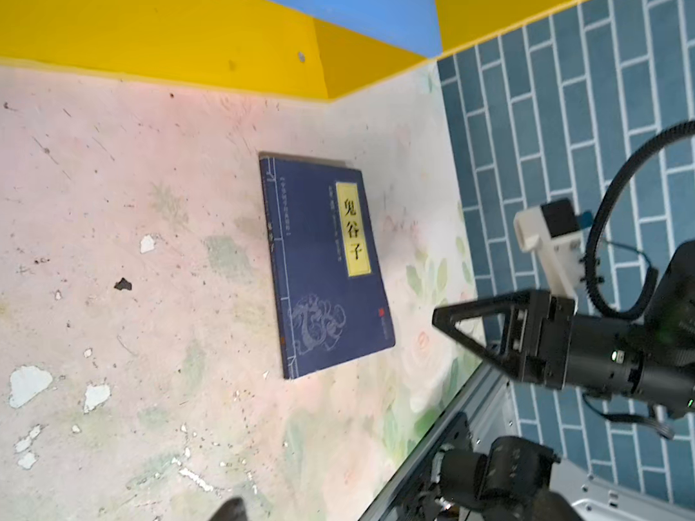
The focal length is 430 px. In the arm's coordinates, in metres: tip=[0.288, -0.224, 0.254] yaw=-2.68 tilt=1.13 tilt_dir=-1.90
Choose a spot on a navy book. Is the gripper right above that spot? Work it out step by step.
Navy book: at (336, 325)
Where the gripper would land: (4, 421)
Offset right in the image ≈ 0.241 m
Offset up in the image ≈ 0.058 m
Image right, in the arm's axes = (cos(yaw), sin(yaw)) = (cos(-2.68), sin(-2.68)) = (-0.895, -0.445)
Image up, in the arm's axes = (-sin(yaw), cos(yaw)) = (0.445, -0.895)
Move = offset right × image right + offset up × image up = 0.241 × (-0.895, -0.445) + 0.058 × (0.445, -0.895) = (-0.190, -0.159) m
Target = tip + move = (0.288, -0.224) + (-0.190, -0.159) = (0.098, -0.383) m
Length of the move = √((-0.190)² + (-0.159)²) = 0.248 m
Lined up (within 0.02 m)? 0.248 ≥ 0.02, so no
